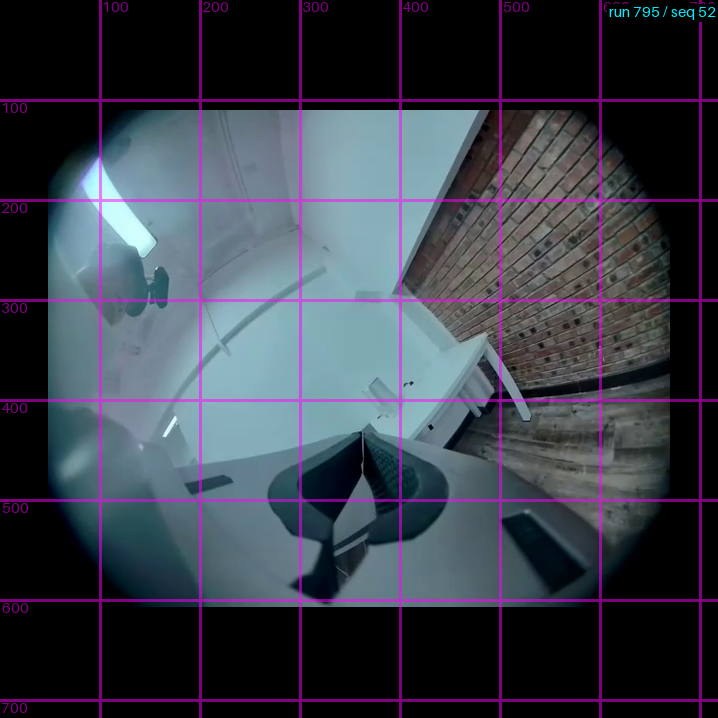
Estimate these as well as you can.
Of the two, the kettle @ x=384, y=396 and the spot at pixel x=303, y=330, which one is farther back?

The spot at pixel x=303, y=330

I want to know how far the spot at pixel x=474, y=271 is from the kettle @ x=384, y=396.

858 mm

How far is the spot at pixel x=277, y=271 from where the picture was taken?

1136 mm

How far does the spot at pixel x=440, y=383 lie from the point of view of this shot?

622 mm

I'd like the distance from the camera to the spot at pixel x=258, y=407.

902 mm

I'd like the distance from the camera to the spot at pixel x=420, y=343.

1165 mm

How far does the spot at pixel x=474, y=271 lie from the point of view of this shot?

622 mm

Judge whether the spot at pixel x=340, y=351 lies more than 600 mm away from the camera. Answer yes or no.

Yes

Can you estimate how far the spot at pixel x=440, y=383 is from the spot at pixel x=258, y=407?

1175 mm

